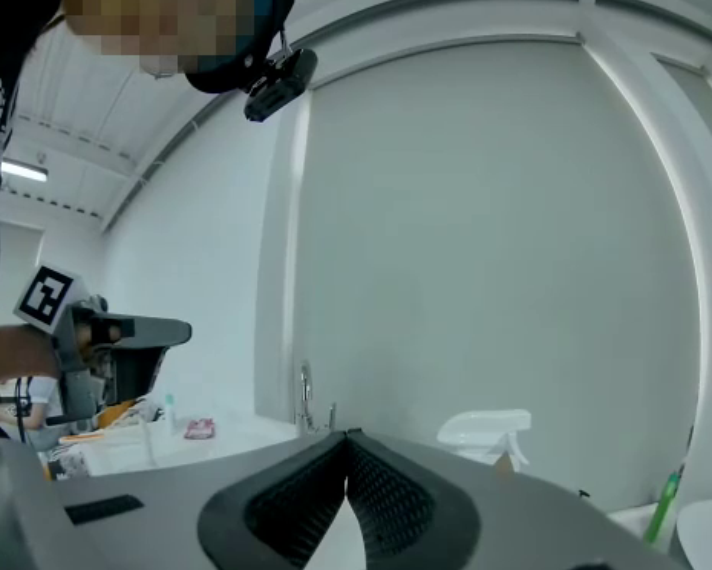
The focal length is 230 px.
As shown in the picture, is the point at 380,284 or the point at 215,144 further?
the point at 215,144

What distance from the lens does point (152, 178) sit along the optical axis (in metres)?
1.651

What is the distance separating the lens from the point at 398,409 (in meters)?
0.715

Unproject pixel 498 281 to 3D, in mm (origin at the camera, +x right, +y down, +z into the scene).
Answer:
(450, -20, 672)

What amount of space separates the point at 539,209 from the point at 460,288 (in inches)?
15.42

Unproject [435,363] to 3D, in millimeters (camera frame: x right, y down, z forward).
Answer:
(259, 252, 700)

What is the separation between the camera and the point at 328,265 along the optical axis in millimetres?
899

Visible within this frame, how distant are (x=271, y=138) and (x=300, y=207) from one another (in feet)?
1.117

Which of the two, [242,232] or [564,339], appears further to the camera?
[242,232]

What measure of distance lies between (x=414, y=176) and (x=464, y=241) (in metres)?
0.315

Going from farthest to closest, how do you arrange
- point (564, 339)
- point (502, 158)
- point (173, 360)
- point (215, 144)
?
point (215, 144) → point (173, 360) → point (502, 158) → point (564, 339)

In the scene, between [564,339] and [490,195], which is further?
[490,195]

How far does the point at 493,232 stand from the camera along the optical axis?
0.701m

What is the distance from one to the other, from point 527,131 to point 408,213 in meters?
0.585

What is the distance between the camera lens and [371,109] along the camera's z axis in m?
0.971

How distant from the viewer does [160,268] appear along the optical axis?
121.3 cm

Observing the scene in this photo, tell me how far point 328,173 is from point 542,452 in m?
1.334

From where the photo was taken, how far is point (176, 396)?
3.097 ft

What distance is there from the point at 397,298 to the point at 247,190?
2.479 ft

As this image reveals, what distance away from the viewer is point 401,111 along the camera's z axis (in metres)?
0.908

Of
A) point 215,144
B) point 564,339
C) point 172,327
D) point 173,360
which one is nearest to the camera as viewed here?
point 172,327

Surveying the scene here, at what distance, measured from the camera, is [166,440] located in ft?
1.724

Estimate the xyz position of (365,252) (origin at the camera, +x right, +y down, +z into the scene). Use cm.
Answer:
(3.4, -12.2, 85.7)
